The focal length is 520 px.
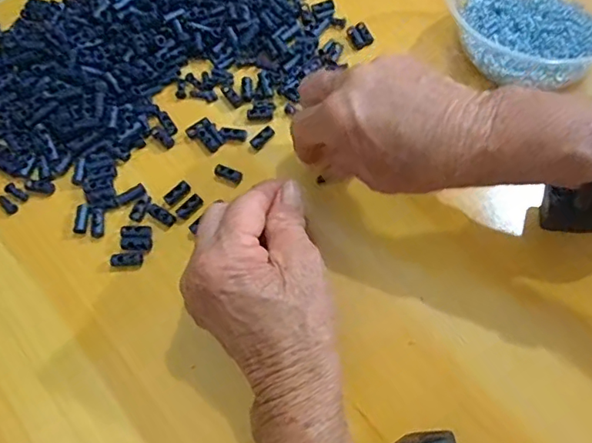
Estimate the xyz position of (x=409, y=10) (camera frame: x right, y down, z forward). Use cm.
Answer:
(9.1, -16.8, 40.4)

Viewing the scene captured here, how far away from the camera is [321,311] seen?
268mm

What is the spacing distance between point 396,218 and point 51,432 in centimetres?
23.6

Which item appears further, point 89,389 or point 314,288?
point 89,389

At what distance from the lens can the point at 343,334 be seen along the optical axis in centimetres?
31.1

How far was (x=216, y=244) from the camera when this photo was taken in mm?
269

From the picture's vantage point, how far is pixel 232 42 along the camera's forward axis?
406 millimetres

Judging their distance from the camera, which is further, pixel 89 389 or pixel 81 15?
pixel 81 15

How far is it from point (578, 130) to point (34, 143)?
0.353 metres

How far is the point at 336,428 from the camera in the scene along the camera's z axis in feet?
0.829

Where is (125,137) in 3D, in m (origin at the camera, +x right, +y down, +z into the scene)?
(-0.116, -0.059, 0.384)

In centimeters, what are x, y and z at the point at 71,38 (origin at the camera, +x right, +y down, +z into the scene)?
(-16.9, -14.0, 42.4)

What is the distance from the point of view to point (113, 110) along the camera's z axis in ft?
1.279

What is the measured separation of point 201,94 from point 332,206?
0.133 metres

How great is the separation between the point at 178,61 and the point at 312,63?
102 mm

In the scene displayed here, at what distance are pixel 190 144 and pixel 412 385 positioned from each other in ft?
0.728

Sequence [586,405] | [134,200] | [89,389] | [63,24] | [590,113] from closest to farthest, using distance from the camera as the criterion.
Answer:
[590,113], [586,405], [89,389], [134,200], [63,24]

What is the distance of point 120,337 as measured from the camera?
1.091 ft

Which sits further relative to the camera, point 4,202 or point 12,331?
point 4,202

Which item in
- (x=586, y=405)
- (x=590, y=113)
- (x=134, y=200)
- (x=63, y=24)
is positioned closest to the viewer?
(x=590, y=113)

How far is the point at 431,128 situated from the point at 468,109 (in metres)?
0.023

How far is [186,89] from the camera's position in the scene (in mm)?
401

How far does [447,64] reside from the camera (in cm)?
38.2
